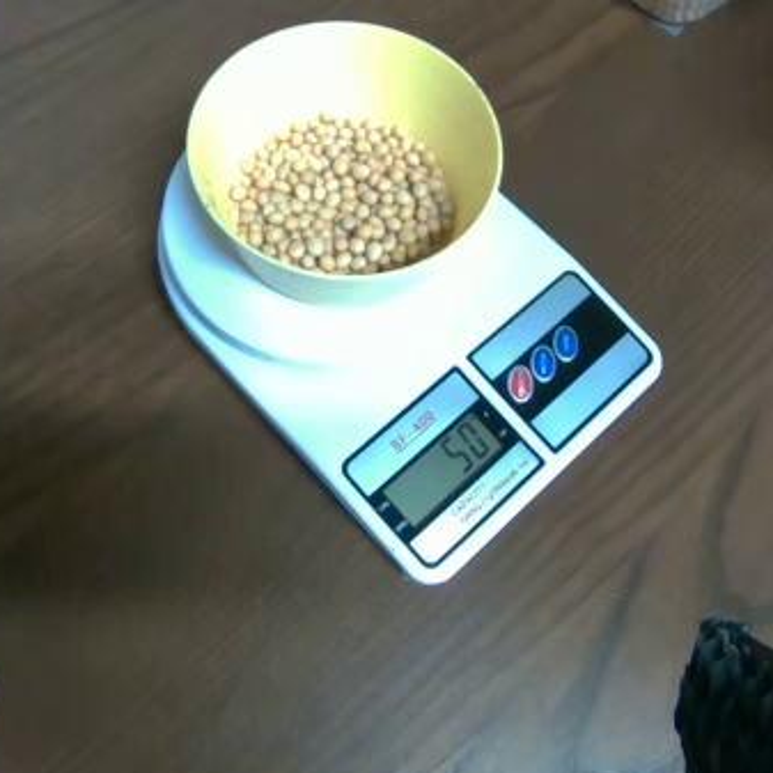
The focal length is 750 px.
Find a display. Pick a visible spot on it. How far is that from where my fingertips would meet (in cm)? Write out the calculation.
Where the fingertips would meet: at (333, 677), depth ≈ 9.5 cm
Display: at (464, 450), depth ≈ 30.6 cm
Forward = object depth − fingertip depth = 30.6 − 9.5 = 21.1 cm
Right of the fingertips ≈ 5.1 cm
Down from the fingertips ≈ -1.9 cm
Total distance = √(forward² + right² + down²) = √(21.1² + 5.1² + (-1.9)²) = 21.8 cm
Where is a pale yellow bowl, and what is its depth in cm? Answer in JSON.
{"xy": [352, 69], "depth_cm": 31.3}
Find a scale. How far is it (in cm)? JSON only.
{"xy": [439, 393], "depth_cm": 31.0}
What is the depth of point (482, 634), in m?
0.297
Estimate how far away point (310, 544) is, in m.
0.307
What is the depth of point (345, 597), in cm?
30.1
